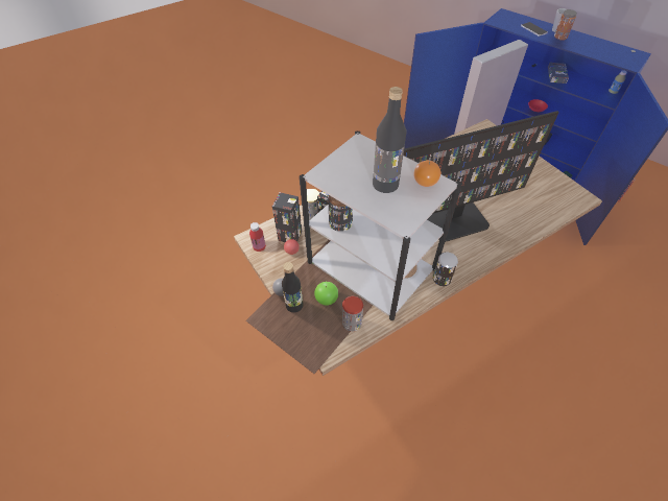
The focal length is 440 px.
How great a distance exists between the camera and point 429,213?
1.208 m

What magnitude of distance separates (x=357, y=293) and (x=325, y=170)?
0.464 meters

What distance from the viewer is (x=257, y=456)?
2.033 metres

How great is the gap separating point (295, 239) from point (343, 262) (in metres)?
0.205

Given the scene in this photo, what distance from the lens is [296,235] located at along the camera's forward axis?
1674 millimetres

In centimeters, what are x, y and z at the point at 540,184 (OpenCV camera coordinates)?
(87.0, -28.0, 187.4)

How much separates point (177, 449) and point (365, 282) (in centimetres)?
126.0

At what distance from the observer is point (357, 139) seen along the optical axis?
1.403 m

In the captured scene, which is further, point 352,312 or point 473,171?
point 473,171

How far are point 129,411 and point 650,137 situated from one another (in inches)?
112.85

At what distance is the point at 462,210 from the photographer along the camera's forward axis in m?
1.729

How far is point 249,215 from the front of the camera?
2.937 metres

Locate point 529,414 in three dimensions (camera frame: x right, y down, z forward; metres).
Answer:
(0.940, 0.789, 2.132)

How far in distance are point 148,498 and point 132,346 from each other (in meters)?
0.770

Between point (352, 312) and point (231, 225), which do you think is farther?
point (231, 225)

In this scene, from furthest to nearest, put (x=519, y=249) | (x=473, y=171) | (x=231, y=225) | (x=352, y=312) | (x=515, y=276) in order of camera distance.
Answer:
(x=231, y=225) → (x=515, y=276) → (x=519, y=249) → (x=473, y=171) → (x=352, y=312)

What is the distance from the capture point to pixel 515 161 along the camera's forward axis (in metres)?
1.585

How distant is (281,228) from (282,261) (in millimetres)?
124

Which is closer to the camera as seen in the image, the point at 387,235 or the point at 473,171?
the point at 387,235

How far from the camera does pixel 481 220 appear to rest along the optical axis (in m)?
1.741

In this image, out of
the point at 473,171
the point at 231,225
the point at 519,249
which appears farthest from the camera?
the point at 231,225

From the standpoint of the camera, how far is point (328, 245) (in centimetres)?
167.2

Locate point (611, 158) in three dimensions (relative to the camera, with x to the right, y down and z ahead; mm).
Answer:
(1559, -520, 2498)
